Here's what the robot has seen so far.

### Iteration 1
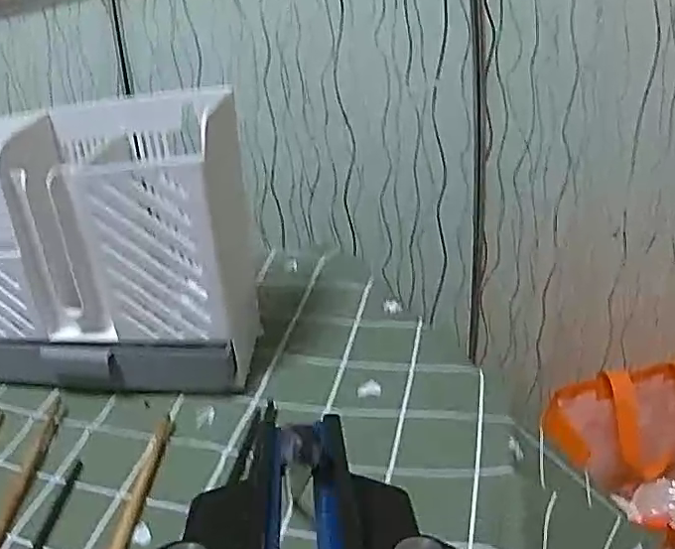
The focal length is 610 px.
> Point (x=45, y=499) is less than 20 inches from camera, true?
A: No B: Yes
B
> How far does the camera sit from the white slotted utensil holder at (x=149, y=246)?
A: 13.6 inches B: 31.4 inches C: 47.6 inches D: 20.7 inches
A
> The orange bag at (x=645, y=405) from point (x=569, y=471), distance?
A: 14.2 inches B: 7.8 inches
A
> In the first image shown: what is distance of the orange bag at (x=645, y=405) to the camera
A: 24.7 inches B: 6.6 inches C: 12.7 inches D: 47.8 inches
A
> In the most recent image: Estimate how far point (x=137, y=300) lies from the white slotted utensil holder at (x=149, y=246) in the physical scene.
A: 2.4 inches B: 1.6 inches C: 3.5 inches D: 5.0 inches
B

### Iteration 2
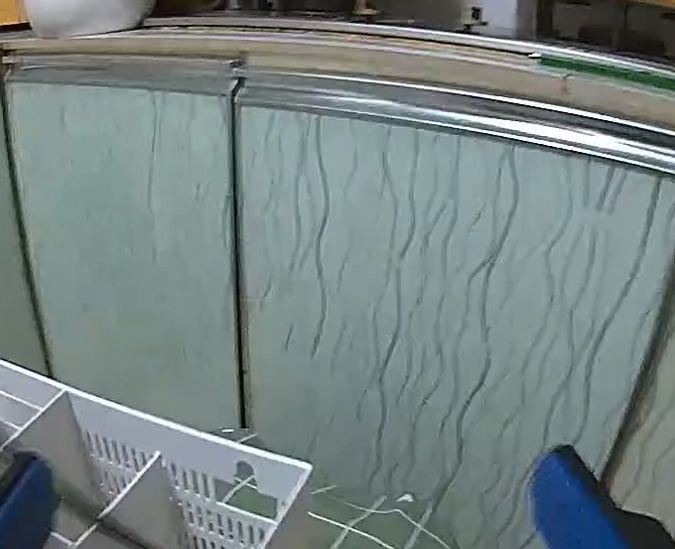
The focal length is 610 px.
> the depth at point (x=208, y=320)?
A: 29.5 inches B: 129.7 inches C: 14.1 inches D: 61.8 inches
A
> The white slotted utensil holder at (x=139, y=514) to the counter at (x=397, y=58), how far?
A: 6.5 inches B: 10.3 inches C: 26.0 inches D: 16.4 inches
D
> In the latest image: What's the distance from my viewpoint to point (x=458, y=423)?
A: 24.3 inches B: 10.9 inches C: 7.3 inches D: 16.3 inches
A

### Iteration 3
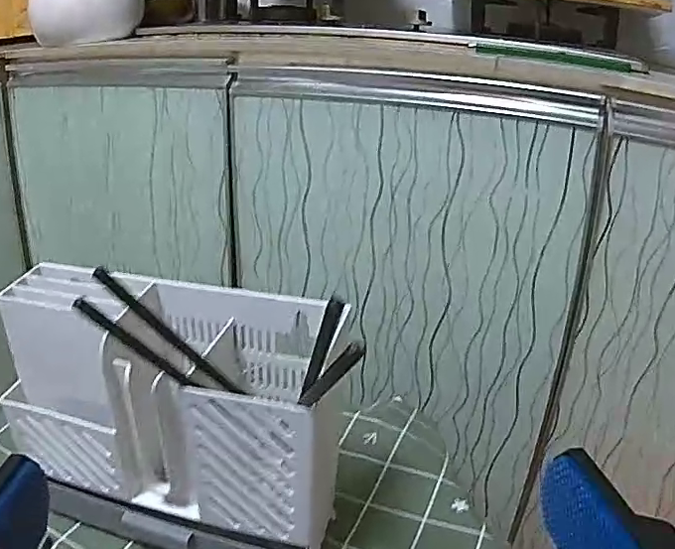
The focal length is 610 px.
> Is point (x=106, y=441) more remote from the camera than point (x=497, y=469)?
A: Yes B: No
B
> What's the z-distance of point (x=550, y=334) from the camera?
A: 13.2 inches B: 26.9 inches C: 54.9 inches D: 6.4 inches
B
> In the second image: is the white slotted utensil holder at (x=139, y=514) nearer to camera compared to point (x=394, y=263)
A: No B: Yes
B
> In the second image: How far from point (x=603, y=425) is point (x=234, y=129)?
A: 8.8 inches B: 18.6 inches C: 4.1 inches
B
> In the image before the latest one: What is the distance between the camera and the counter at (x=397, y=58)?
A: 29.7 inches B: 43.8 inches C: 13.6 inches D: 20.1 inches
D
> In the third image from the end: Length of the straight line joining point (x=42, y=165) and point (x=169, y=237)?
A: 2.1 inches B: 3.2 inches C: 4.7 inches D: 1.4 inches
C
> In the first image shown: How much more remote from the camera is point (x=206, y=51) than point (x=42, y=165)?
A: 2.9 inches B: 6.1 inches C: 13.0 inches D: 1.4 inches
C
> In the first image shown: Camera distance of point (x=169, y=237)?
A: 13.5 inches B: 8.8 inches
A
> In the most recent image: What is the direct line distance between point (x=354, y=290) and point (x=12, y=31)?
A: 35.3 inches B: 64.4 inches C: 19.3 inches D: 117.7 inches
A
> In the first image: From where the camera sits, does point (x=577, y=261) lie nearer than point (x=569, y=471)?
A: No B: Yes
A
